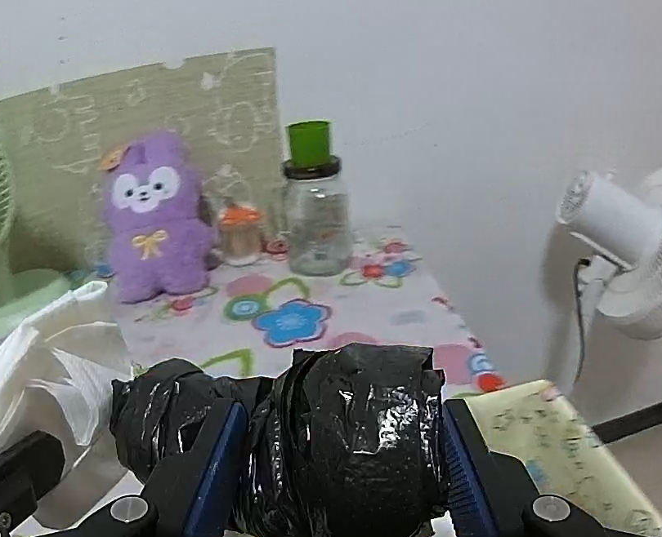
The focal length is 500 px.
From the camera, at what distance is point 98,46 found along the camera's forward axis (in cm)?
59.5

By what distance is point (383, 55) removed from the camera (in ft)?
2.185

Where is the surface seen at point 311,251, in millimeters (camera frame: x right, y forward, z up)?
(-24, 620, 21)

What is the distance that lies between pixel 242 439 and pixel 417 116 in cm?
67.5

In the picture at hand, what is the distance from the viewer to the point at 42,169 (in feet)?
2.143

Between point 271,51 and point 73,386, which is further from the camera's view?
point 271,51

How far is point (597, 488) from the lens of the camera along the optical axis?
0.220 meters

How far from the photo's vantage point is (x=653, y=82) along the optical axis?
0.726 m

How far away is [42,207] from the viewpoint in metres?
0.676

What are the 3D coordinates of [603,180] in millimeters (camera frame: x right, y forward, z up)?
(389, 638, 128)

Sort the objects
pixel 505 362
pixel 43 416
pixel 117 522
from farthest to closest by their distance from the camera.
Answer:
pixel 505 362 > pixel 43 416 > pixel 117 522

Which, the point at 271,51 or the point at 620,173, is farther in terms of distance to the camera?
the point at 620,173

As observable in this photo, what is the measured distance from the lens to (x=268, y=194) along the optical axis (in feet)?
2.403

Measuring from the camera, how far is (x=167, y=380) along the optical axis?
0.141m

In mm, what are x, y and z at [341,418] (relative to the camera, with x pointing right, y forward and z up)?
(2, 91, -28)

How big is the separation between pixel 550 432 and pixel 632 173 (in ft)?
2.413

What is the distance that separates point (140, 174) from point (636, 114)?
2.679 ft

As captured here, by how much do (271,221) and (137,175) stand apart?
213 mm

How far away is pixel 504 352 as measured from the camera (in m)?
0.934

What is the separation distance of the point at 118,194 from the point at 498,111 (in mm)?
564

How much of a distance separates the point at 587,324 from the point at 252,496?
765 mm

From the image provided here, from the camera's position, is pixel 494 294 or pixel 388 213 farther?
pixel 494 294

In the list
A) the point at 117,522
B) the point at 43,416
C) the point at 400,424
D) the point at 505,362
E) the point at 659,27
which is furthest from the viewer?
the point at 505,362
